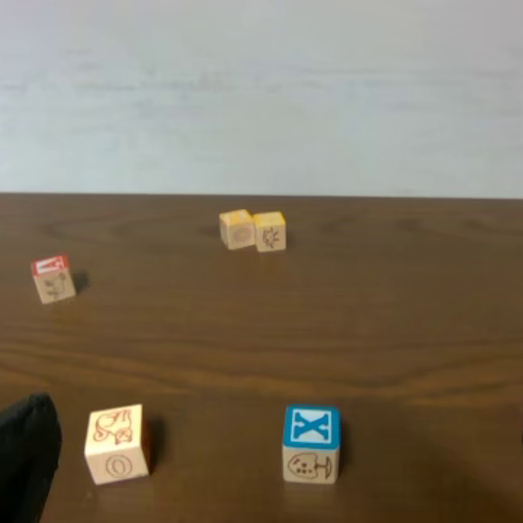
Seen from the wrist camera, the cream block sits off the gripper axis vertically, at 5.0 inches down.
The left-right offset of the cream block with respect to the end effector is 3.6 inches left.
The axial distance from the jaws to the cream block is 4.7 inches.
